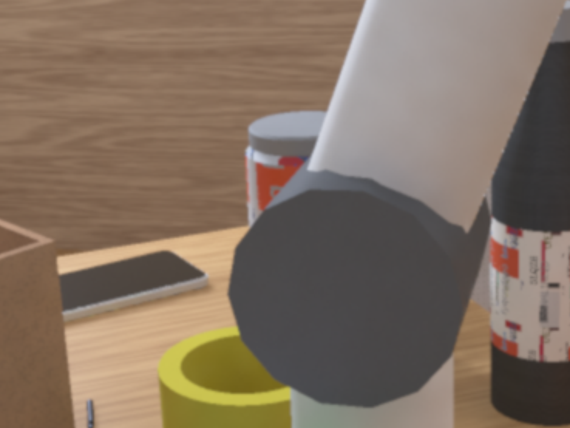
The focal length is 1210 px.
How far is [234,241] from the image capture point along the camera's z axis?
1003 mm

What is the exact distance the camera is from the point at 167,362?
0.678 meters

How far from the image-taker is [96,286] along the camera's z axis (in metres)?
0.898

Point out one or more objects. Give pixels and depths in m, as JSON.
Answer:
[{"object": "phone", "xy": [127, 283], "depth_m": 0.902}]

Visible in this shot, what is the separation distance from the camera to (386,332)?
1.463ft

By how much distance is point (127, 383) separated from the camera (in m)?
0.761

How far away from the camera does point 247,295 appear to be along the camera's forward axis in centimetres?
45.6
